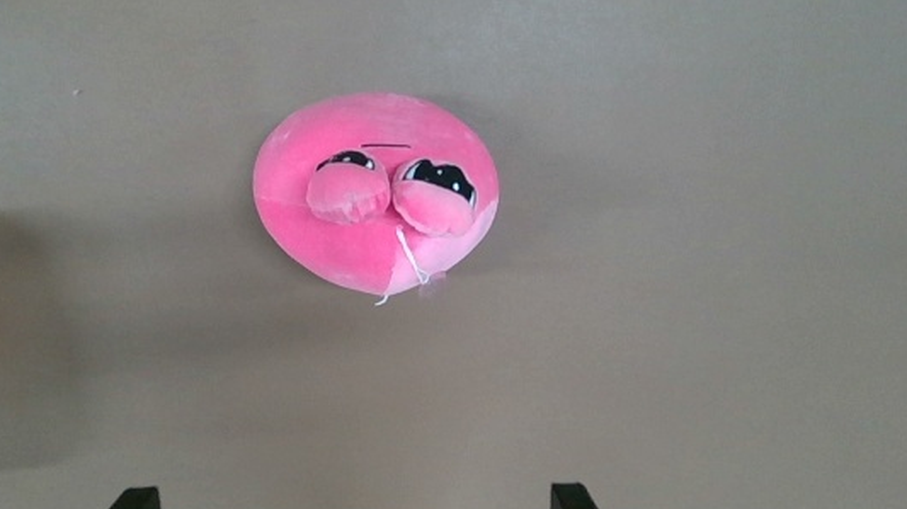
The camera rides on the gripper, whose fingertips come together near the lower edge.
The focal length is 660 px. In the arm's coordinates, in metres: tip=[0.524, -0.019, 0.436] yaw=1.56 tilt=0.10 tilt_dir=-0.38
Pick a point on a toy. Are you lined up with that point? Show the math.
Toy: at (375, 188)
Going straight down, the gripper lands at: (396, 255)
Offset right in the image ≈ -0.011 m
Offset up in the image ≈ 0.051 m
Image right, in the arm's axes = (cos(yaw), sin(yaw)) = (cos(1.56), sin(1.56)) = (0.011, 1.000)
Image up, in the arm's axes = (-sin(yaw), cos(yaw)) = (-1.000, 0.011)
Move = offset right · image right + offset up · image up = -0.011 · (0.011, 1.000) + 0.051 · (-1.000, 0.011) = (-0.051, -0.010) m
New position = tip + move = (0.524, -0.019) + (-0.051, -0.010) = (0.473, -0.029) m
Length of the move = √((-0.051)² + (-0.010)²) = 0.052 m
Lined up (within 0.02 m)? 0.052 ≥ 0.02, so no
